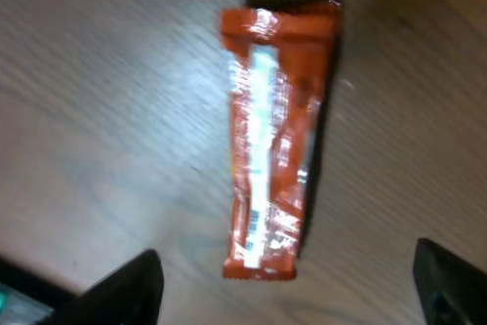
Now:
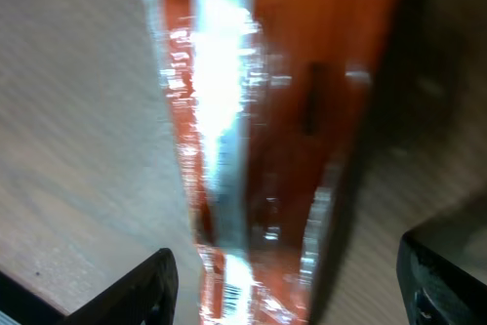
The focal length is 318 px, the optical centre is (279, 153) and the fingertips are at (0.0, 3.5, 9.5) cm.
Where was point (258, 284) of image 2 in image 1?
[271, 205]
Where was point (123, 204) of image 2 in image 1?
[168, 174]
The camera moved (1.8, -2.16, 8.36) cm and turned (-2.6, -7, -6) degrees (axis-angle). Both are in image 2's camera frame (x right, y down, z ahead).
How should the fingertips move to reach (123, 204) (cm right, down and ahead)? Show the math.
In image 1: (168, 174)
Lens distortion: small
Corrected for the turn = (168, 174) rotated by (2.6, 7, 6) degrees = (209, 150)
Parallax in x = 209 − 123 = 86 px
Pixels from centre = 209 − 279 = -70 px
Depth = (focal length × move right − pixels from centre × move ahead) ÷ parallax = (318 × 1.8 − (-70) × 8.36) ÷ 86 = (572.4 − (-585.2)) ÷ 86 = 1157.6 ÷ 86 = 13.5 cm
Right of the camera = (x − centre x) × depth ÷ focal length = (123 − 279) × 13.5 ÷ 318 = -6.6 cm
Down from the camera = (y − centre y) × depth ÷ focal length = (204 − 153) × 13.5 ÷ 318 = 2.2 cm
From the fingertips = (right, down, depth) − fingertips = (-6.6, 2.2, 13.5) − (0.0, 3.5, 9.5) = (-6.6, -1.3, 4.0) cm
Would closing now pinch that exact spot? no
